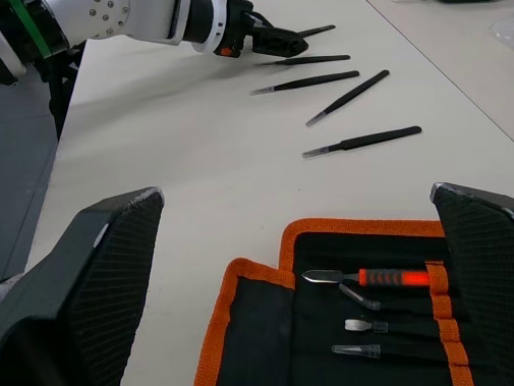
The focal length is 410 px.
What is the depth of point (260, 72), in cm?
44.8
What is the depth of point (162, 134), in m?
0.381
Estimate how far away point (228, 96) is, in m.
0.418
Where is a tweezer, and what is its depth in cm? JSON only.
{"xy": [311, 81], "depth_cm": 41.8}
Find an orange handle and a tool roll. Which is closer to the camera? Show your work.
Orange handle: at (367, 276), depth ≈ 23.9 cm
Tool roll: at (438, 365), depth ≈ 20.9 cm
Compare the depths: 20.9 < 23.9
Closer: tool roll
